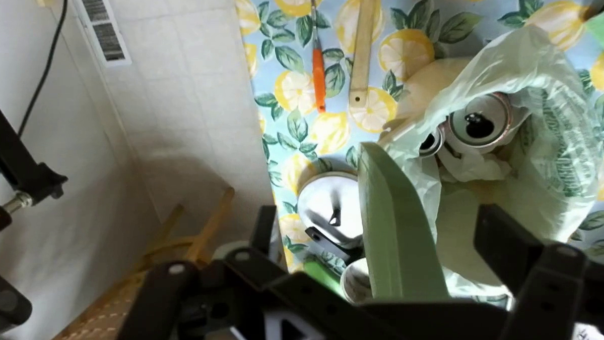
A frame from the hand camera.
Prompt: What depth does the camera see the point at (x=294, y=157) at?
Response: About 0.674 m from the camera.

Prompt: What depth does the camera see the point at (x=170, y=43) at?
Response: About 1.460 m from the camera.

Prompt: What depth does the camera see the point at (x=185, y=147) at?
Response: About 1.703 m from the camera.

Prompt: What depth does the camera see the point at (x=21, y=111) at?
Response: About 1.285 m from the camera.

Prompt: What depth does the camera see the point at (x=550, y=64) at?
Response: About 0.318 m from the camera.

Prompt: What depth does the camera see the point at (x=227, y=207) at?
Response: About 1.672 m from the camera.

